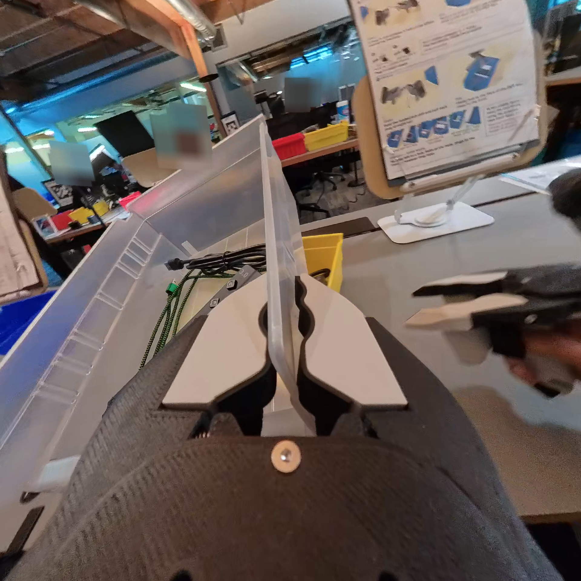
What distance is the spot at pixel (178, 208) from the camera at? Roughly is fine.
0.31 metres
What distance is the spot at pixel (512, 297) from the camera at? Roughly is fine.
0.21 metres
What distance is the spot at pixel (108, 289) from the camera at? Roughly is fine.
0.24 metres
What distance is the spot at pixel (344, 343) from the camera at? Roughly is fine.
0.08 metres
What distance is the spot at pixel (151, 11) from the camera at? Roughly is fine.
3.86 metres
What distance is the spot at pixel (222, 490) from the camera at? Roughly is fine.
0.05 metres
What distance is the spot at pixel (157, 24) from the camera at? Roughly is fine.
4.06 metres
